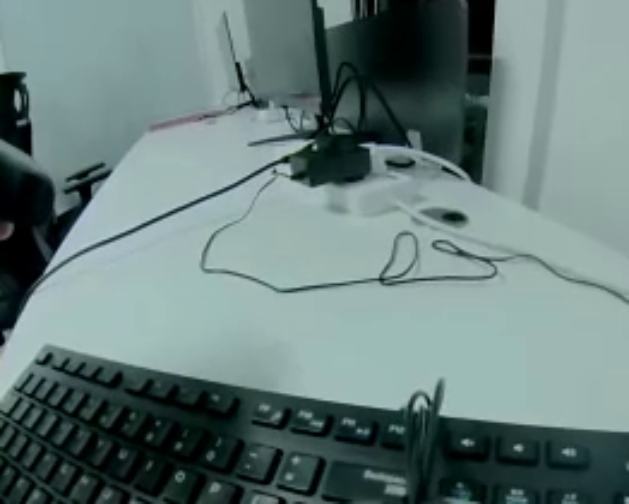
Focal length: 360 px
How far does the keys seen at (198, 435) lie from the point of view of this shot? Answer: It's roughly 16.3 centimetres from the lens.
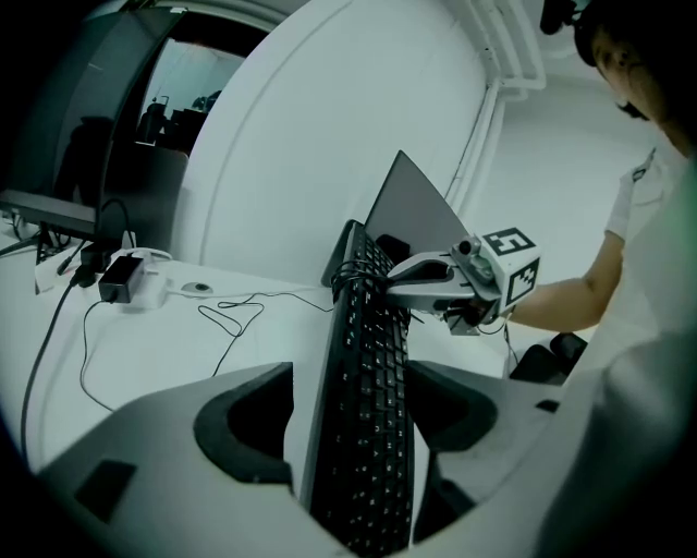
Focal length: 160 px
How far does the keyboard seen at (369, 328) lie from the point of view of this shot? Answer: It's roughly 15.3 centimetres from the lens.
